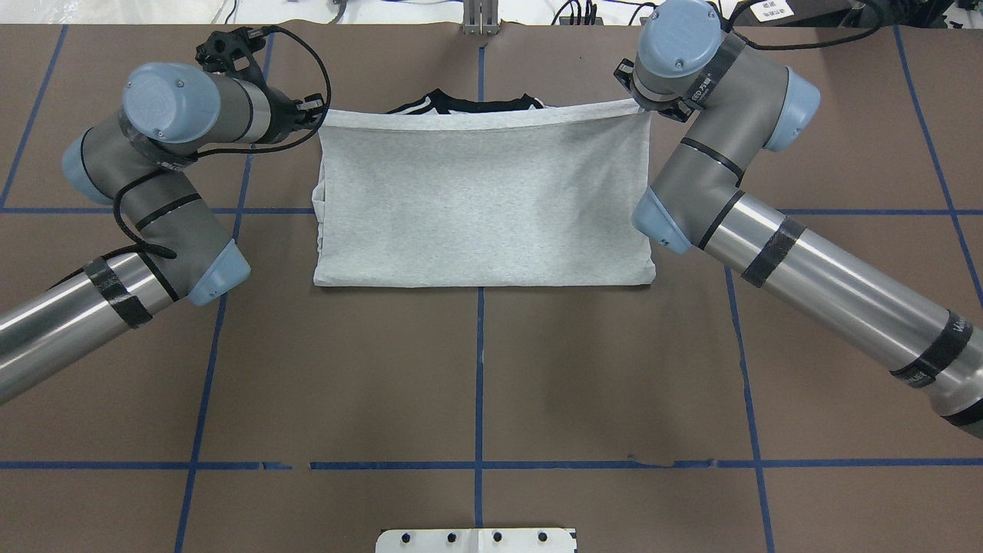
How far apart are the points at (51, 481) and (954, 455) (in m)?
1.267
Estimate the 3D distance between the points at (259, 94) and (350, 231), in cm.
27.2
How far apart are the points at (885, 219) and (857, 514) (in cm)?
47.9
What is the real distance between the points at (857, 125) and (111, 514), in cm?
134.4
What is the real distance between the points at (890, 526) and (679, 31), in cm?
71.6
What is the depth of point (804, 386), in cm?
79.9
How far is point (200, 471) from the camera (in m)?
0.750
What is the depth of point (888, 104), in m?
0.984
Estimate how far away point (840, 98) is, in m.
0.984
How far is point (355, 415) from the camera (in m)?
0.785
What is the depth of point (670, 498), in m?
0.746
